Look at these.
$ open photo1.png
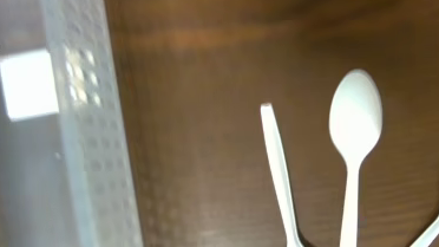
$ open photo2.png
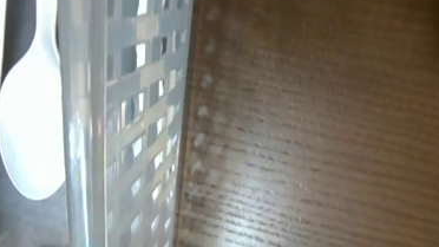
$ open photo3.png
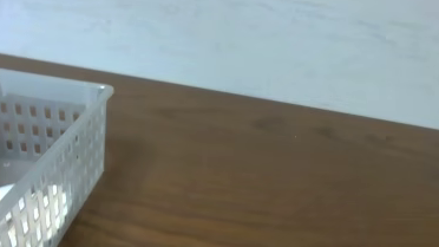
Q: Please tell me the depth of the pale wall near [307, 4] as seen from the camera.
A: I'd say 544 millimeters.
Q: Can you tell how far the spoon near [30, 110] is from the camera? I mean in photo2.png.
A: Roughly 183 millimeters from the viewpoint.
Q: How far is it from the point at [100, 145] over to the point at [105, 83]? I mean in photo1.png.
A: Just about 48 millimeters.
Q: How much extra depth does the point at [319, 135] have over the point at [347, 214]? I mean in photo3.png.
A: Just about 149 millimeters.
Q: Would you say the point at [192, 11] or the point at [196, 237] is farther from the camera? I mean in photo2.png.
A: The point at [196, 237] is the more distant one.
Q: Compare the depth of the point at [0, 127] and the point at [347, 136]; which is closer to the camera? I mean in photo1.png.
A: Going with the point at [347, 136].
